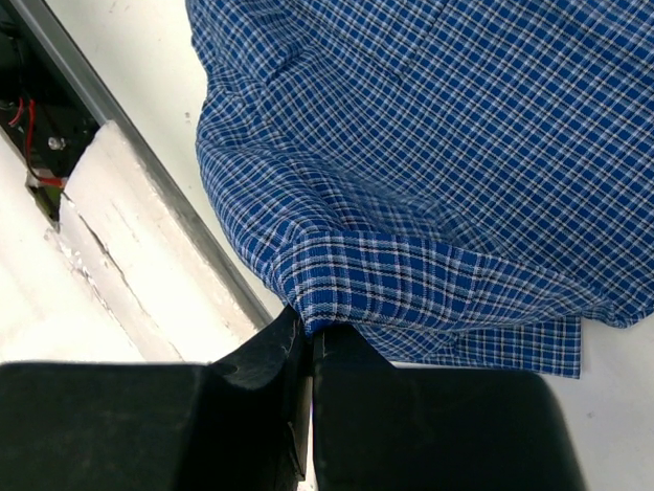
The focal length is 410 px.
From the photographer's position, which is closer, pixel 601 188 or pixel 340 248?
pixel 340 248

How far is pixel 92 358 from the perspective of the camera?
0.42 metres

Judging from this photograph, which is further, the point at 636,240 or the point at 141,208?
the point at 141,208

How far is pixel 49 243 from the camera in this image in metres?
0.41

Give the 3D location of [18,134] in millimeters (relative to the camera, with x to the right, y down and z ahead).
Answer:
(-294, -106, 390)

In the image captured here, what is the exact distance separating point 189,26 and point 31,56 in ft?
0.55

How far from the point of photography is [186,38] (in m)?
0.28

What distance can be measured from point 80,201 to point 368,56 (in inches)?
11.18

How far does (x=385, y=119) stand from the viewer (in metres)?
0.23

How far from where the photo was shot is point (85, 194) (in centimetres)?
35.3

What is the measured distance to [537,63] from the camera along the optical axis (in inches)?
7.33

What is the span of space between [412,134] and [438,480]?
0.21 metres

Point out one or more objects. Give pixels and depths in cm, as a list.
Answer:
- cloth (429, 129): 21.5 cm

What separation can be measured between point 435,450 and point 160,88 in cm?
32.3

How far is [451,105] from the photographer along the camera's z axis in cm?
20.8

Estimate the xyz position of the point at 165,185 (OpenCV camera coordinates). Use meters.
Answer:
(-0.124, -0.046, 0.317)

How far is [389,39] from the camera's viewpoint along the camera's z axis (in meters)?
0.21

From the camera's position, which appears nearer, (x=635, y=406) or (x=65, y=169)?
(x=635, y=406)
